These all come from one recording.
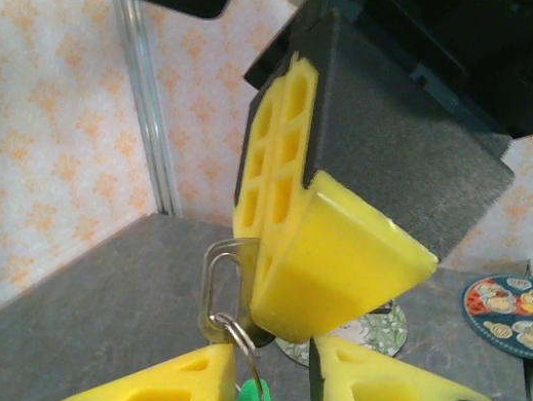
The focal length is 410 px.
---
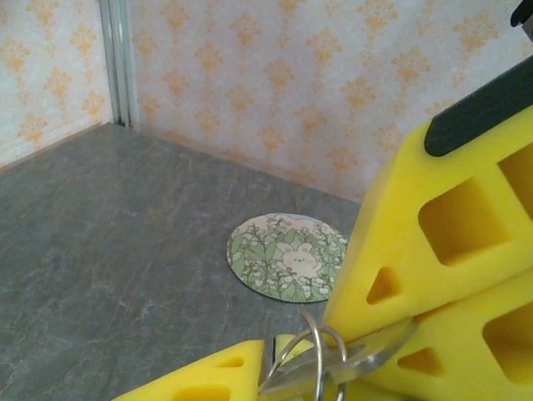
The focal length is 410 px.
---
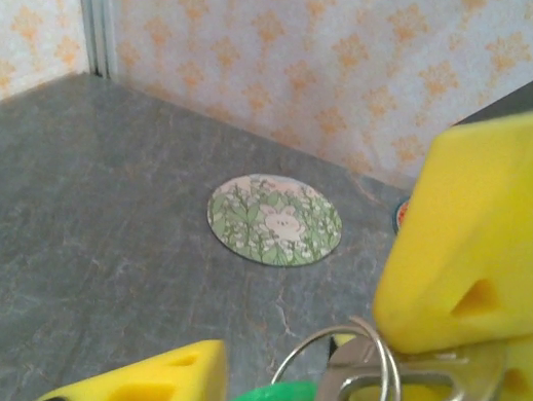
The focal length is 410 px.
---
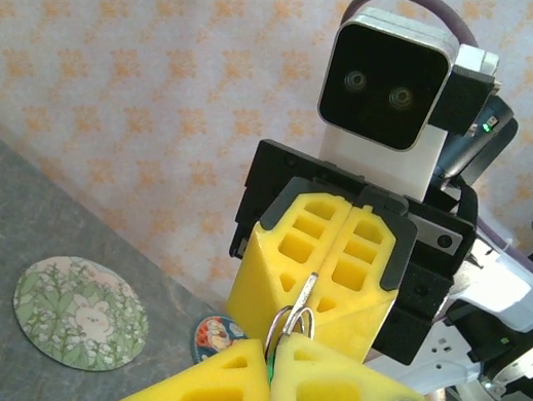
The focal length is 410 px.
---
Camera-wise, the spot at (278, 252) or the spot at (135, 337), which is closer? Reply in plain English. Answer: The spot at (278, 252) is the nearer one.
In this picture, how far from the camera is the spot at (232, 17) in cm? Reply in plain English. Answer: It's roughly 63.9 centimeters from the lens.
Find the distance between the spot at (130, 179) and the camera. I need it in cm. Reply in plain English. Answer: The spot at (130, 179) sits about 74.4 centimeters away.
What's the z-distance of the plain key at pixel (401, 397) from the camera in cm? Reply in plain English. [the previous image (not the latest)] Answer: It's 6.4 centimeters away.
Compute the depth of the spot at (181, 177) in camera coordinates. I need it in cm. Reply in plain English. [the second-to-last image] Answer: Around 57.9 centimeters.
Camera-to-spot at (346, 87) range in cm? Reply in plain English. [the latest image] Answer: The depth is 15.4 centimeters.
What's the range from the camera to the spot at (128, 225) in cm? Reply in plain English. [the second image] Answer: 57.3 centimeters or so.
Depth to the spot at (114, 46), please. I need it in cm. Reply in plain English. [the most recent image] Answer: Around 67.1 centimeters.
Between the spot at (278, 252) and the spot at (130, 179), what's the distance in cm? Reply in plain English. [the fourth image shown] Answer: Straight line: 67.2 centimeters.
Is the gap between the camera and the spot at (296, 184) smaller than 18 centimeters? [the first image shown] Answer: yep
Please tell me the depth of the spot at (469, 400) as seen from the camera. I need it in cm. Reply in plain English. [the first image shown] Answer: Roughly 6.2 centimeters from the viewpoint.
